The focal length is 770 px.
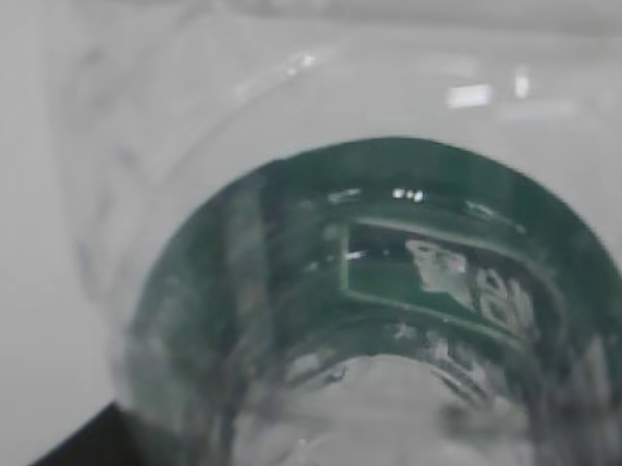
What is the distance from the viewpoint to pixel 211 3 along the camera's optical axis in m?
0.373

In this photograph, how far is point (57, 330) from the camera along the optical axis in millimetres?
268

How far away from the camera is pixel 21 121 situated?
358 millimetres

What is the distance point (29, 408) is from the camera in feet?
0.806

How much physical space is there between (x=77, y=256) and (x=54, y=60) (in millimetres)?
137

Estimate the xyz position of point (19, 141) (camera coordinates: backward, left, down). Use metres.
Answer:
(-0.346, 0.125, -0.040)

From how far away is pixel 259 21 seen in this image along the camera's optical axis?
14.59 inches

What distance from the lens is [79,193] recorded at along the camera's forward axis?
0.319 m

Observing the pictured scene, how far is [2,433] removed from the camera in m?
0.241

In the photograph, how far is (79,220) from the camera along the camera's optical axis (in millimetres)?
307

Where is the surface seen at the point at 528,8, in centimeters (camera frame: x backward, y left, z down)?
(-35.4, -10.3, -10.7)

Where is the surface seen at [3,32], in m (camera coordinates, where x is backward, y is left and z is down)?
(-0.417, 0.159, -0.106)

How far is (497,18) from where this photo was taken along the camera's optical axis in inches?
14.10

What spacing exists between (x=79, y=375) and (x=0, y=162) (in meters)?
0.125

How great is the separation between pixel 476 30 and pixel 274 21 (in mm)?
98
